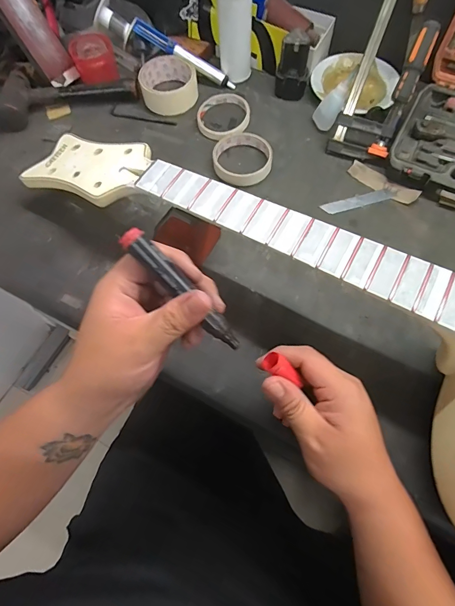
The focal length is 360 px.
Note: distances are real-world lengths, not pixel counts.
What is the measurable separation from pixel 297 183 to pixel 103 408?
0.389m

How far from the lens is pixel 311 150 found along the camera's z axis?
0.525 m

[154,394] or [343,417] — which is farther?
[154,394]

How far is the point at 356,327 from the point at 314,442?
0.170m

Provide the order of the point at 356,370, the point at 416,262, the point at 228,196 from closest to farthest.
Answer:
the point at 416,262 < the point at 228,196 < the point at 356,370

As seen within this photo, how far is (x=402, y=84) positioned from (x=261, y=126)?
194 mm

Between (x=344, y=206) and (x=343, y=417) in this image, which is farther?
(x=344, y=206)

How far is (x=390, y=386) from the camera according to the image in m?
0.393

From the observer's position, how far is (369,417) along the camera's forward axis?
0.972 ft

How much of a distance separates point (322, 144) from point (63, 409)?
0.486 meters

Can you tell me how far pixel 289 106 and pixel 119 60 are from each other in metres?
0.298

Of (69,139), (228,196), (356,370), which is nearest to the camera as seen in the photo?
(228,196)

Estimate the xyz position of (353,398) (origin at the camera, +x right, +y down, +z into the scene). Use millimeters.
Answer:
(103, 78, 293)

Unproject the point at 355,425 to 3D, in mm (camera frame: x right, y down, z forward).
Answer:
(103, 99, 290)

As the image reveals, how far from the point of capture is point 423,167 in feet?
1.565

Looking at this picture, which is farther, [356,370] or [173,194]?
[356,370]

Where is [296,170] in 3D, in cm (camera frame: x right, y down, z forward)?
(9.9, -18.9, 51.2)

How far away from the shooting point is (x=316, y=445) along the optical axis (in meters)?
0.289

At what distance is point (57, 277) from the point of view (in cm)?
46.4

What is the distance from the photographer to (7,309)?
0.895m

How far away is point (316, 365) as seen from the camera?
1.006 feet

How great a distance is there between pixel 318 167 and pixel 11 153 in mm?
446

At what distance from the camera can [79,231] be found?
47.7 cm
